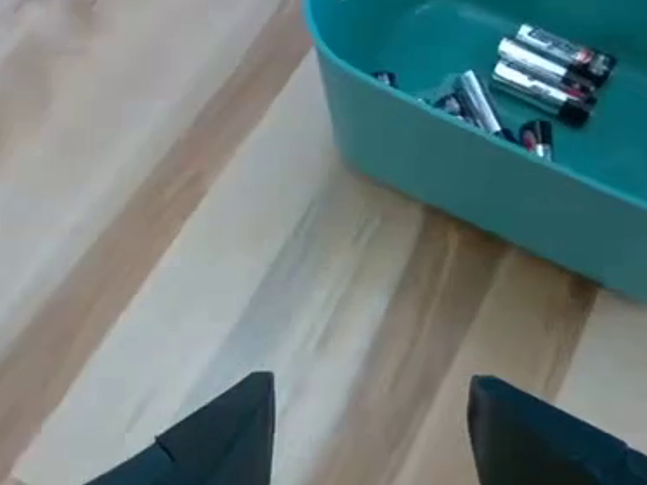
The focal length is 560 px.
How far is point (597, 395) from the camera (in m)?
0.227
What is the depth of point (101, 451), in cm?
21.9
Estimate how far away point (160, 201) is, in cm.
25.6
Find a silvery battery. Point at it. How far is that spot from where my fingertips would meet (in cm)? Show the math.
Where the fingertips would meet: at (376, 406), depth ≈ 11.0 cm
Silvery battery: at (540, 66), depth ≈ 26.6 cm
Ahead = object depth − fingertip depth = 26.6 − 11.0 = 15.6 cm
Right of the fingertips ≈ 9.3 cm
Down from the fingertips ≈ -13.4 cm
Total distance = √(ahead² + right² + down²) = √(15.6² + 9.3² + (-13.4)²) = 22.6 cm
